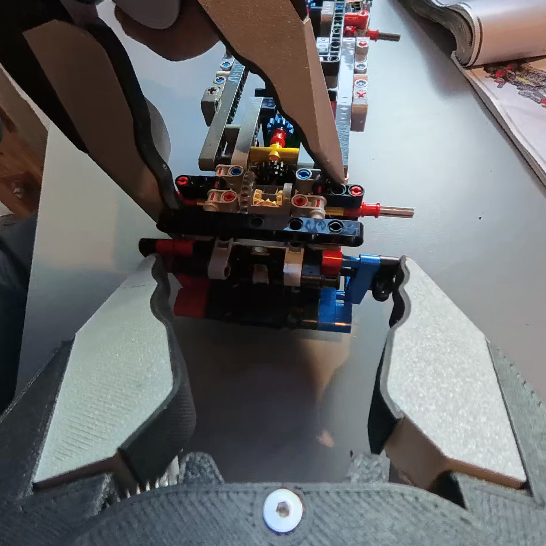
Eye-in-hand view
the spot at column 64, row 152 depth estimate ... 27 cm
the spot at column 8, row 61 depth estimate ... 12 cm
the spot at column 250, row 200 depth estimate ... 15 cm
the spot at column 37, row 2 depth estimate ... 11 cm
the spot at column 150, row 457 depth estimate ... 6 cm
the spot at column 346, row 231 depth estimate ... 13 cm
